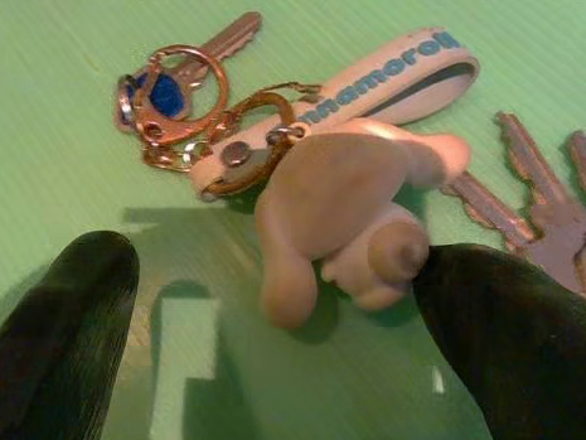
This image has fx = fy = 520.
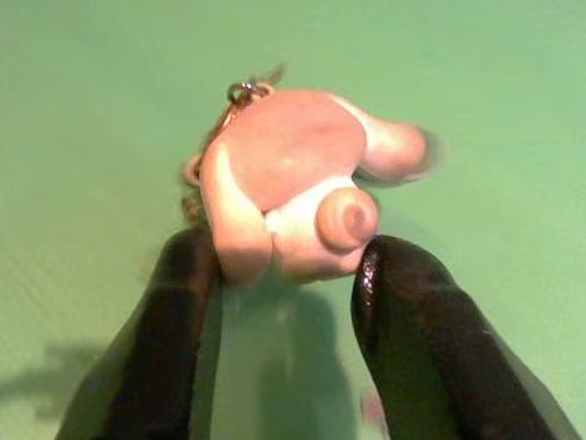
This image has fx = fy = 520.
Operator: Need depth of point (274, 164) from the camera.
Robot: 9.6 cm
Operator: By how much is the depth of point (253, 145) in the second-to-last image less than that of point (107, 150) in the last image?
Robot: 8.2 cm
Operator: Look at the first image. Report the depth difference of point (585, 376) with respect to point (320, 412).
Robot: -4.9 cm
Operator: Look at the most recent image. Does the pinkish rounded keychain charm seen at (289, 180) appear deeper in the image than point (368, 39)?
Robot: Nope
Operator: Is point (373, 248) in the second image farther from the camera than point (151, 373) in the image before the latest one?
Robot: Nope
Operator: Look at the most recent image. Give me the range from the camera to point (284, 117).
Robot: 10.1 cm
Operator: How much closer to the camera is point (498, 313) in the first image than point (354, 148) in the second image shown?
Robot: 2.5 cm
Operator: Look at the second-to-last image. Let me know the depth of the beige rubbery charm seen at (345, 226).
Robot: 10.0 cm
